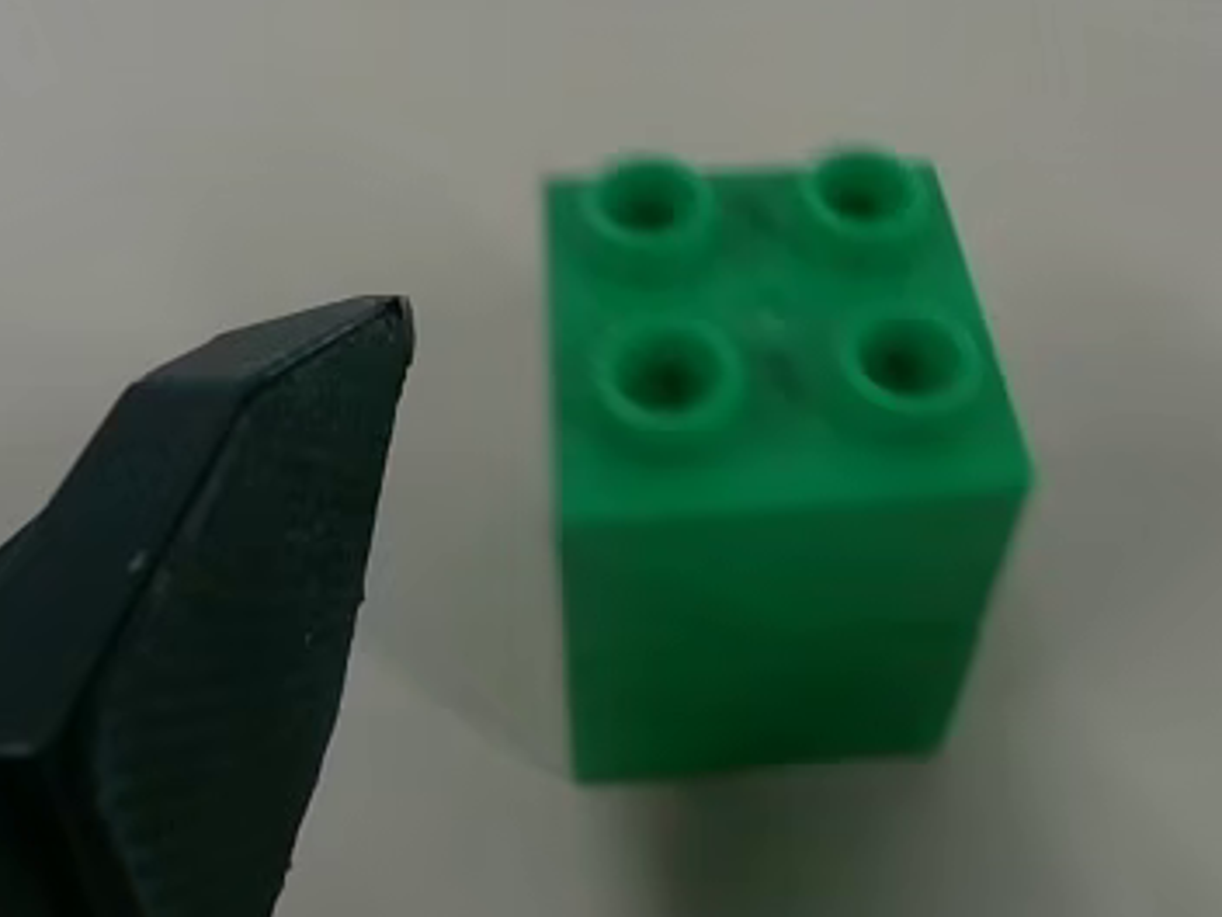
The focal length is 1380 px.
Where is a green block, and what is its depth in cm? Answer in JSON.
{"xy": [779, 453], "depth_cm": 8.9}
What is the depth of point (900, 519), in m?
0.09
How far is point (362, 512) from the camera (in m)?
0.09
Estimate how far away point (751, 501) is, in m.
0.09
